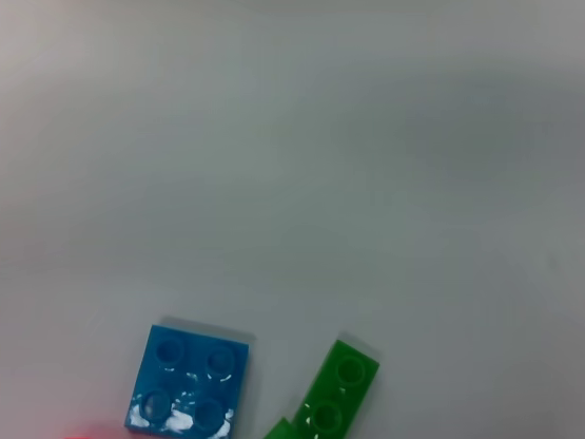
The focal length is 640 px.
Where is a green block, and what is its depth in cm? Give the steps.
Location: (324, 419)
Endpoints: (312, 386), (358, 409)
Size in pixels = √((358 − 312)² + (409 − 386)²) = 51 px
True size ≈ 1.5 cm
Distance = focal length × true size ÷ size in pixels = 640 × 1.5 ÷ 51 = 18.8 cm
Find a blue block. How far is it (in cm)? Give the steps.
Location: (190, 375)
Endpoints: (176, 437), (198, 334)
Size in pixels = √((198 − 176)² + (437 − 334)²) = 105 px
True size ≈ 3.0 cm
Distance = focal length × true size ÷ size in pixels = 640 × 3.0 ÷ 105 = 18.3 cm
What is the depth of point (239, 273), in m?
0.21
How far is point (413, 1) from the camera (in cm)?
26.6
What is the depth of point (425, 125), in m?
0.24
